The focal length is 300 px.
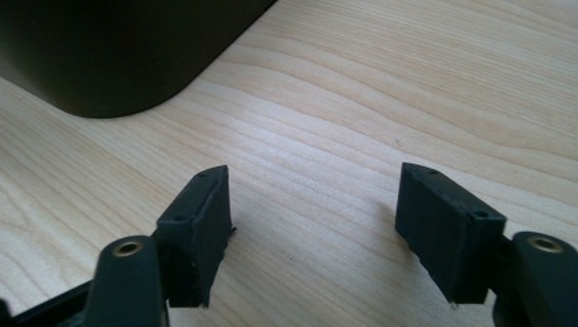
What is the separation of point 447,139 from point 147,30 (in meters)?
0.128

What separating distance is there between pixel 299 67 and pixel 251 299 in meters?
0.108

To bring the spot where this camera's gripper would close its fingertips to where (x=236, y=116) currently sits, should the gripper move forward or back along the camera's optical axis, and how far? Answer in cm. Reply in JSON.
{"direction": "forward", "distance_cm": 2.1}

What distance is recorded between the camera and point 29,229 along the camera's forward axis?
0.350ft

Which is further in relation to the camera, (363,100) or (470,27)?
(470,27)

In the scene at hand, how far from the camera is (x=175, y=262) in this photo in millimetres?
64

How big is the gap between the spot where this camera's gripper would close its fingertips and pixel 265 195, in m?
0.019

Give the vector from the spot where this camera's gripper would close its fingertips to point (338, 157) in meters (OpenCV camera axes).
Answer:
(0.012, -0.009, 0.009)

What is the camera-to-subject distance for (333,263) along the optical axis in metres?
0.100

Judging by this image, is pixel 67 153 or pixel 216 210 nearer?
pixel 216 210

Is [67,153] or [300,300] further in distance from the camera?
[67,153]

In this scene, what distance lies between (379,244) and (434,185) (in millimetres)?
37

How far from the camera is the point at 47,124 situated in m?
0.131

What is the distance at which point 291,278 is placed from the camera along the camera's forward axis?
0.320ft

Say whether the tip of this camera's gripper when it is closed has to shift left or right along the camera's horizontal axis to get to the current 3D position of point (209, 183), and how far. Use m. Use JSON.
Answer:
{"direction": "left", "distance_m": 0.030}

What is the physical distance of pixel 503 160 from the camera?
4.74 inches

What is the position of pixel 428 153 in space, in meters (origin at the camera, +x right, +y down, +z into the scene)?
(0.058, -0.004, 0.122)

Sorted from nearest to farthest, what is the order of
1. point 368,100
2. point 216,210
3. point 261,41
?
point 216,210
point 368,100
point 261,41

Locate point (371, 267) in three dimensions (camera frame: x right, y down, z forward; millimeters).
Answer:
(28, 35, 99)

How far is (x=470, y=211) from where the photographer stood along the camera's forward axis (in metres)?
0.063

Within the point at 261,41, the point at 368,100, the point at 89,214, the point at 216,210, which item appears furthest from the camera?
the point at 261,41

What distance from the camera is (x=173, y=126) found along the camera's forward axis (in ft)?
0.427

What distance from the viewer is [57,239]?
10.5cm

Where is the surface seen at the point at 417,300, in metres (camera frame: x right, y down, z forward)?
(0.041, 0.044, 0.094)

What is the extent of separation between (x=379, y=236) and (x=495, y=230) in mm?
46

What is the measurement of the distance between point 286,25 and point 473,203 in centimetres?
13.9

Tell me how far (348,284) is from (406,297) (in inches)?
0.74
